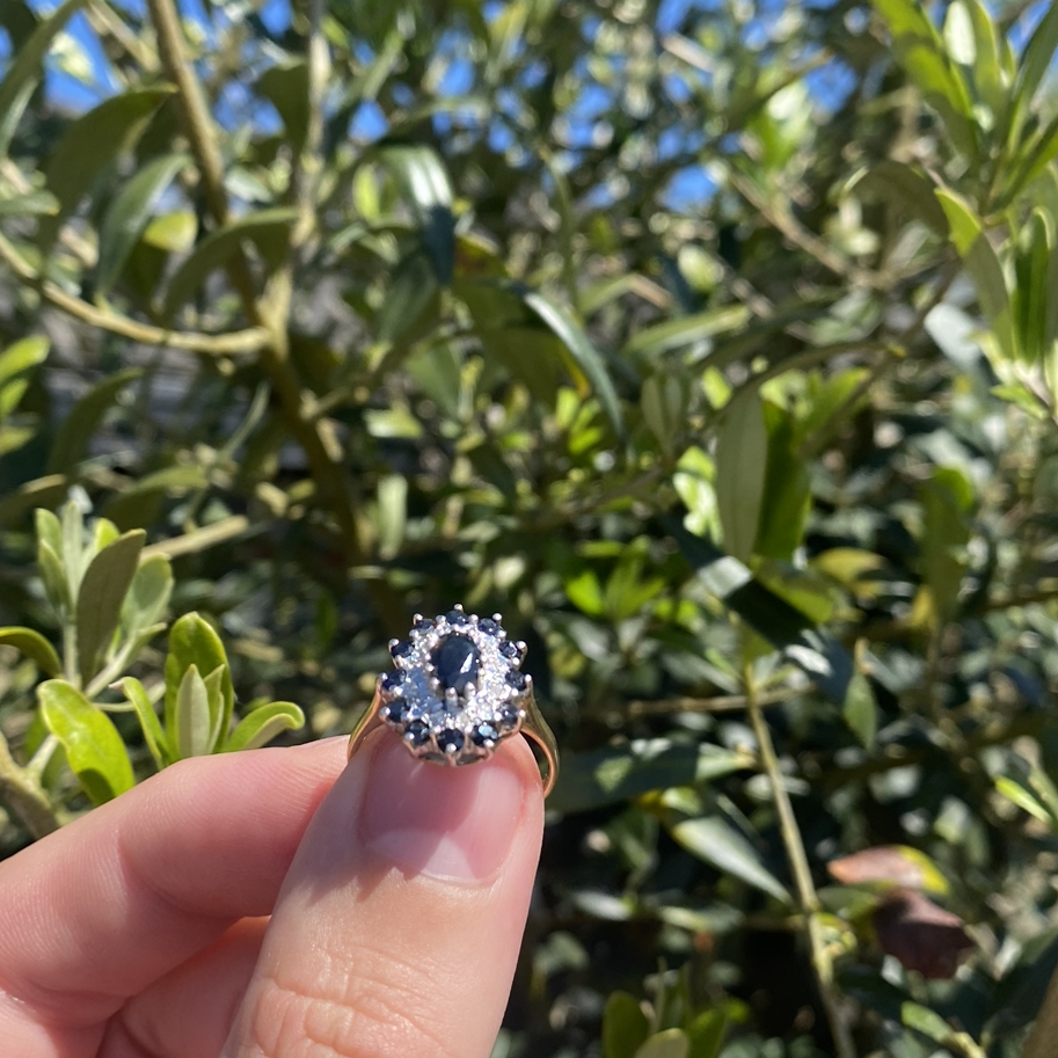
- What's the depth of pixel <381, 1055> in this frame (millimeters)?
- approx. 180mm
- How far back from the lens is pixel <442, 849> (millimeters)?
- approx. 178mm
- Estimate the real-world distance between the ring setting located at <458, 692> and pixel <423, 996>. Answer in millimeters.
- approx. 31mm
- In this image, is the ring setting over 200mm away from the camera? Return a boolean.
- false
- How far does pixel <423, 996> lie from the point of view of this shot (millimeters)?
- approx. 181mm
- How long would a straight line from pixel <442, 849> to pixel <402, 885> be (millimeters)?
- approx. 5mm
